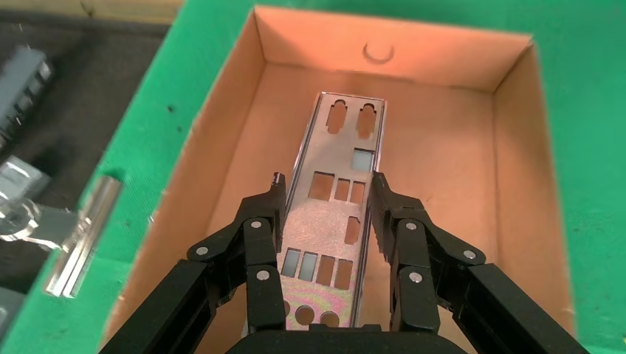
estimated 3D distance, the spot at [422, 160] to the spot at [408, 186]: 2.7 centimeters
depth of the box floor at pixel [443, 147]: 25.6 centimeters
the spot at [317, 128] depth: 19.7 centimeters
